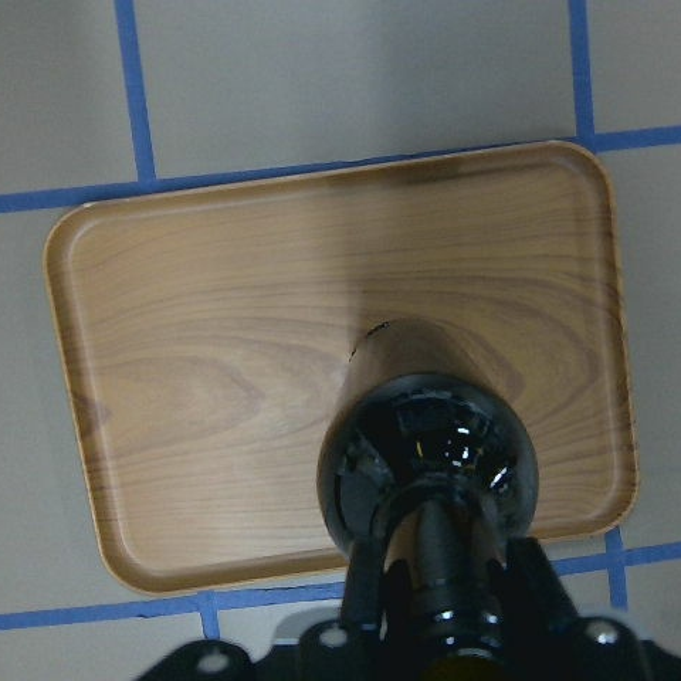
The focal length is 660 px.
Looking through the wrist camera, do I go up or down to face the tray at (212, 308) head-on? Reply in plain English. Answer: Up, toward the tray at (212, 308).
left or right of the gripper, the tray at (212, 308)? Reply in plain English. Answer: Left, judging by the image.
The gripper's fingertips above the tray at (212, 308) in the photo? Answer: No.
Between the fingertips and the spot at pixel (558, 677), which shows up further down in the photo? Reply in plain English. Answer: The spot at pixel (558, 677) is further down in the photo.
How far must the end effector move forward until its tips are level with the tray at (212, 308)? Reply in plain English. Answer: 0.212 meters along the approach axis.
